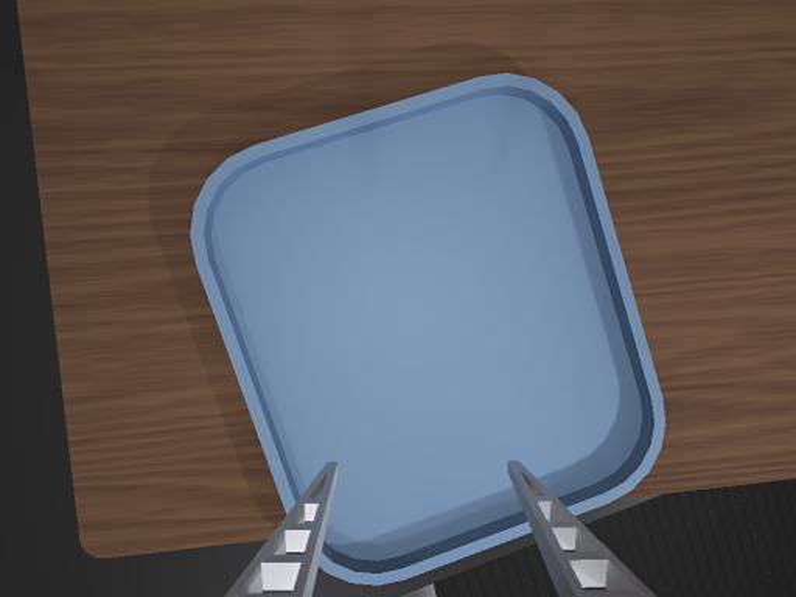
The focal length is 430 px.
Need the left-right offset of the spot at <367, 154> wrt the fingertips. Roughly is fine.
Left 1 inch.

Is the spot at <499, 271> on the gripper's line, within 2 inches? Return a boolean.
False

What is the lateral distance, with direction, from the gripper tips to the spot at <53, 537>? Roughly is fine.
Left 9 inches.

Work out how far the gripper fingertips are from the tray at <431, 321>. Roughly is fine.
Roughly 5 inches.

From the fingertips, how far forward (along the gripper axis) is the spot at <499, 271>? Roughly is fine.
Roughly 5 inches.

